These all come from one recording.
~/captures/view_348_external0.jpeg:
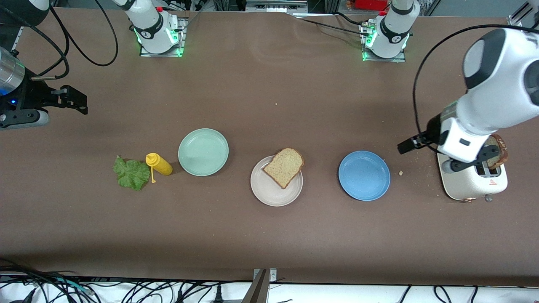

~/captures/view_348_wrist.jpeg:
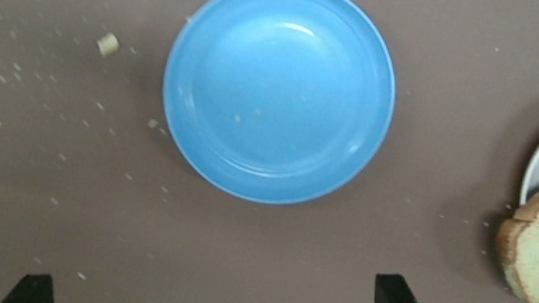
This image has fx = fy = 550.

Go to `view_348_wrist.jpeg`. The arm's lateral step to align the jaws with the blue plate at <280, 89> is 4 cm right.
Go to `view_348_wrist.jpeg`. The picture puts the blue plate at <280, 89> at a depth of 48 cm.
